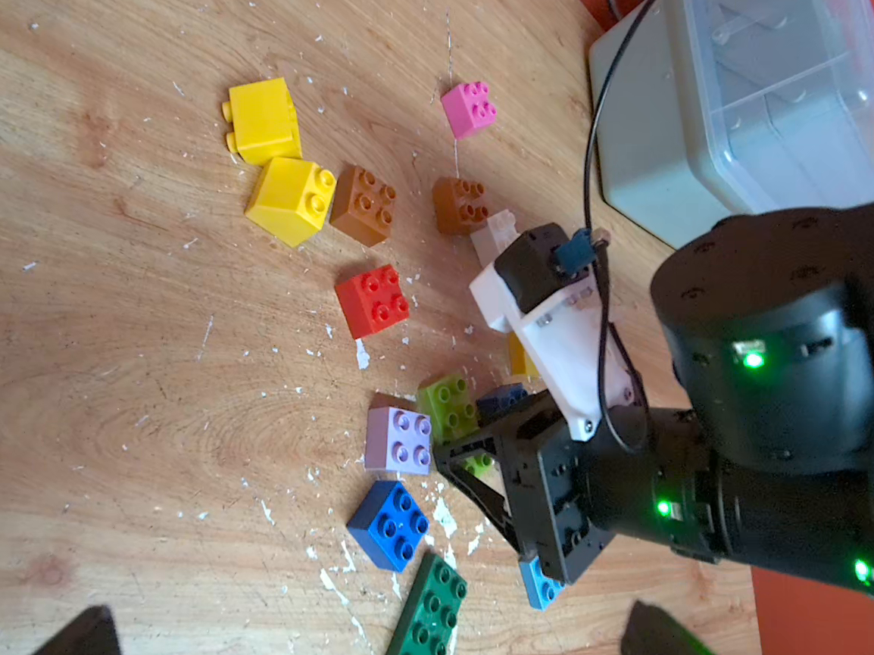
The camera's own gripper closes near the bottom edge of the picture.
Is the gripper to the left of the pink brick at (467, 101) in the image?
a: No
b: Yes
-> b
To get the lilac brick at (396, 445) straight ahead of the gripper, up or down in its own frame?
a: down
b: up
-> a
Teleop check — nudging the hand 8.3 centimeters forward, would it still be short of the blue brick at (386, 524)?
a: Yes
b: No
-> a
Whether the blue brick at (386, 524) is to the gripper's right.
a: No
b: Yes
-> b
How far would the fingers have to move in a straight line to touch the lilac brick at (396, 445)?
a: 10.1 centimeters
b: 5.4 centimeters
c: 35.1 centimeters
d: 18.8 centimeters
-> d
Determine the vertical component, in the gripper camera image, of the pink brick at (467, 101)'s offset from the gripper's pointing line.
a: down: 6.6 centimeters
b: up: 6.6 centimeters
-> b
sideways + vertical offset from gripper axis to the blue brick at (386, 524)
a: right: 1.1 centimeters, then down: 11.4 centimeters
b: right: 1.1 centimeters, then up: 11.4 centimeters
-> a
